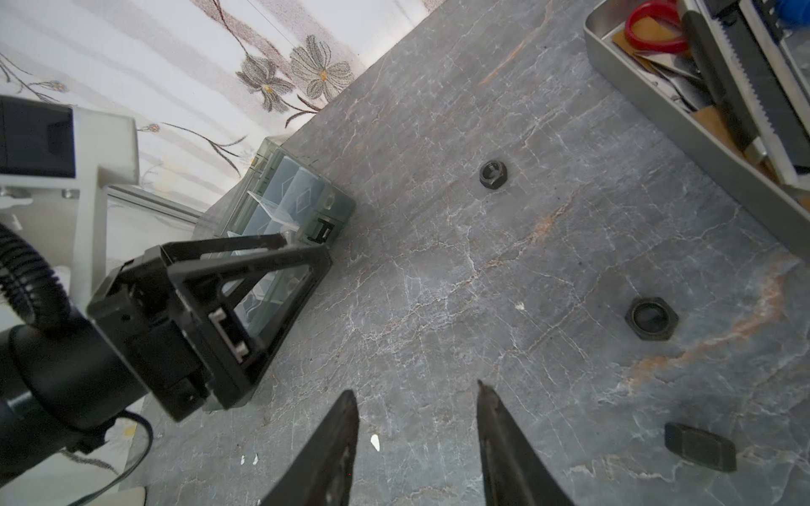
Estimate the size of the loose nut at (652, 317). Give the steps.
Physical size ≈ 2.1 cm
Edges: (636, 333), (667, 304)
Size in the image = √((667 - 636)² + (333 - 304)²) = 42 px
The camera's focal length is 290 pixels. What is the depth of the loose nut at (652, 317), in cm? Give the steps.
Distance = focal length × physical size / size in the image = 290 × 2.1 / 42 = 14.5 cm
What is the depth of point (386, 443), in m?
0.237
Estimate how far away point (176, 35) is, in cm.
44.7
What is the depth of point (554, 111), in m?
0.238
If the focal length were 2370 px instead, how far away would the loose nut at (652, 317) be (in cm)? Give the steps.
Distance = focal length × physical size / size in the image = 2370 × 2.1 / 42 = 118.5 cm
